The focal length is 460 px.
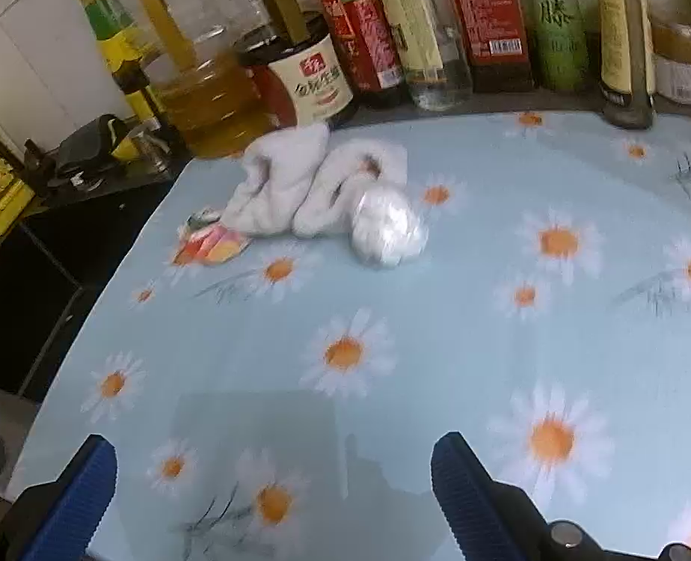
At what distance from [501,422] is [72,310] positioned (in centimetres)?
77.5

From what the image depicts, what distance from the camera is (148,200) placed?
551mm

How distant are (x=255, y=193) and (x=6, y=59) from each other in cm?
60.7

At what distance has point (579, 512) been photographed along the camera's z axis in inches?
6.97

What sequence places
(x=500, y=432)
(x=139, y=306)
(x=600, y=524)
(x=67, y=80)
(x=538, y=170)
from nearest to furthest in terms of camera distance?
(x=600, y=524) < (x=500, y=432) < (x=538, y=170) < (x=139, y=306) < (x=67, y=80)

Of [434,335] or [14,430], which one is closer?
[434,335]

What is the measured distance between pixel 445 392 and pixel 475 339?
0.037m

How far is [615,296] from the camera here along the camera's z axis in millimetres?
245

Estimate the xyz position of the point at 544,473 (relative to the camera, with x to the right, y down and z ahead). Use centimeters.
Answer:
(10.1, 9.0, 19.6)

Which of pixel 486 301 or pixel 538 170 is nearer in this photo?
pixel 486 301

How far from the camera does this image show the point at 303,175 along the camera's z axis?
1.048ft

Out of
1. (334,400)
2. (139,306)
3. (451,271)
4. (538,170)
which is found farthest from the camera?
(139,306)

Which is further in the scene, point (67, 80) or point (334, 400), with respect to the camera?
point (67, 80)

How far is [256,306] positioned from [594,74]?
15.78 inches

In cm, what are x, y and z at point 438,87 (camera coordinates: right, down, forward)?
(9.4, -18.4, 40.7)

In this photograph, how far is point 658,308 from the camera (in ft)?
0.756

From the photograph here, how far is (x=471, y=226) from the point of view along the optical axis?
317mm

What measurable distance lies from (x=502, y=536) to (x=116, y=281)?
1.359 feet

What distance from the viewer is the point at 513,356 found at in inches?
9.57

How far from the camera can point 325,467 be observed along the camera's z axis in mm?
232

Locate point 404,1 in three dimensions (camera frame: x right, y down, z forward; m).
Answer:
(0.060, -0.241, 0.343)

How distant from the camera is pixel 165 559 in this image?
213mm

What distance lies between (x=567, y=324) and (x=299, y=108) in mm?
322
